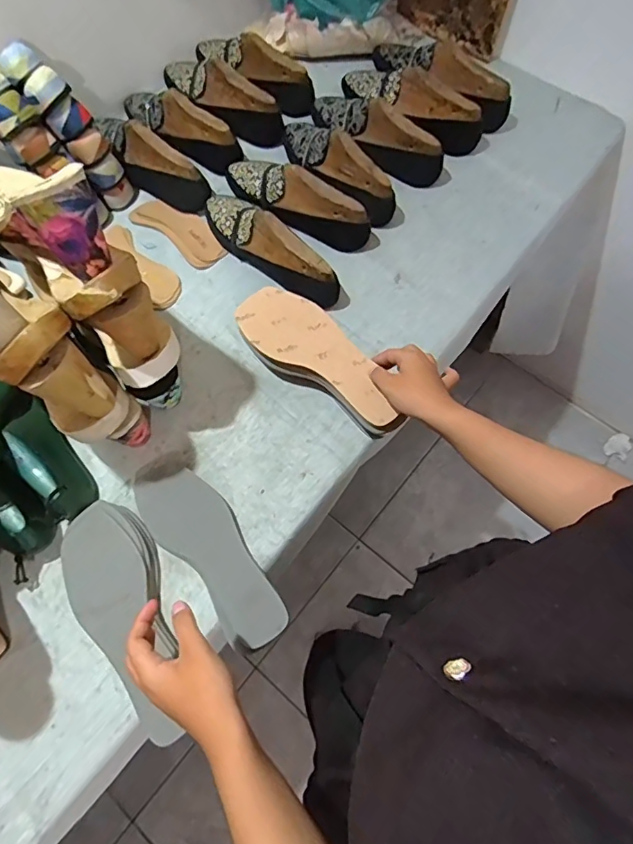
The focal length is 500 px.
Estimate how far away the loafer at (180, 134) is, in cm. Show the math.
Edge pixels: (136, 93), (240, 160)
Actual size across the view ~ 19.8 cm
Size in the image = sqrt((240 - 136)**2 + (160 - 93)**2) = 124 px
Depth = focal length * actual size / size in the image = 500 * 19.8 / 124 = 79.8 cm
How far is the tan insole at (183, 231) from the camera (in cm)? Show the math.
Edge pixels: (144, 203), (221, 259)
Actual size across the view ~ 14.7 cm
Size in the image = sqrt((221 - 144)**2 + (259 - 203)**2) = 95 px
Depth = focal length * actual size / size in the image = 500 * 14.7 / 95 = 77.4 cm
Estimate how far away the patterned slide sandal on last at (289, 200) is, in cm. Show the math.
Edge pixels: (233, 163), (369, 239)
Actual size across the view ~ 23.1 cm
Size in the image = sqrt((369 - 233)**2 + (239 - 163)**2) = 156 px
Depth = focal length * actual size / size in the image = 500 * 23.1 / 156 = 74.0 cm
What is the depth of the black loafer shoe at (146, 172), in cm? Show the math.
Edge pixels: (95, 123), (204, 207)
Actual size across the view ~ 21.5 cm
Size in the image = sqrt((204 - 95)**2 + (207 - 123)**2) = 138 px
Depth = focal length * actual size / size in the image = 500 * 21.5 / 138 = 77.9 cm
